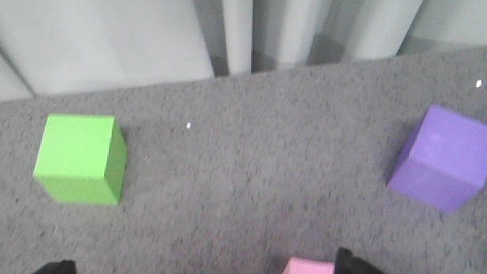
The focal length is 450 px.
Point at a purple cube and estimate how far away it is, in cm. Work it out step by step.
Pixel: (442, 168)
Edges: (428, 203), (464, 116)
Span in the image = √((464 - 428)² + (203 - 116)²) = 94 px
Real span ≈ 7.9 cm
Distance = focal length × real span / span in the image = 450 × 7.9 / 94 = 37.8 cm
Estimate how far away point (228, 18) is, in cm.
42.5
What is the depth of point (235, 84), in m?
0.481
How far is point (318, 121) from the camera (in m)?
0.456
